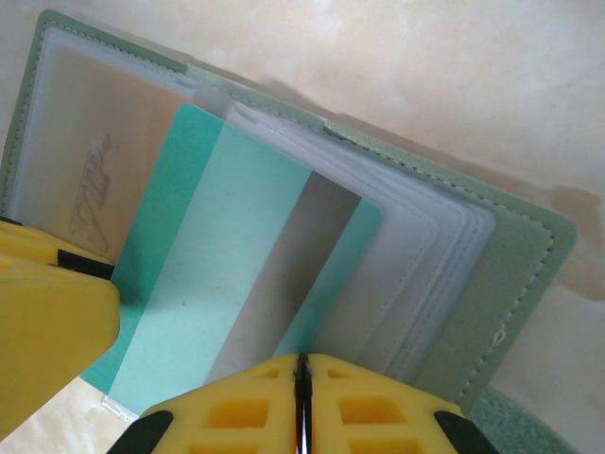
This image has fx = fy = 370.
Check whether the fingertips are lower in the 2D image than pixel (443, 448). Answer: no
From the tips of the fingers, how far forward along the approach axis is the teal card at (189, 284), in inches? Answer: 0.5 inches
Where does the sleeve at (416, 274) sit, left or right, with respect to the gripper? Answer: right
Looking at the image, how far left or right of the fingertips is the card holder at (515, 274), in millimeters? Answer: 43 millimeters right
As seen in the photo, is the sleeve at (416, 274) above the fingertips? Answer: yes
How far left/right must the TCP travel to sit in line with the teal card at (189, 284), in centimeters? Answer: 3.0 centimeters left
